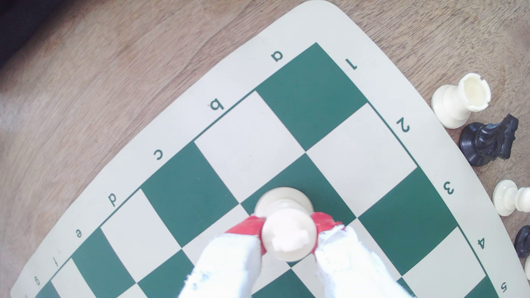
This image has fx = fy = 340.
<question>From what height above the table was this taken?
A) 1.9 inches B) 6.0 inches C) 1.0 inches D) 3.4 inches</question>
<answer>B</answer>
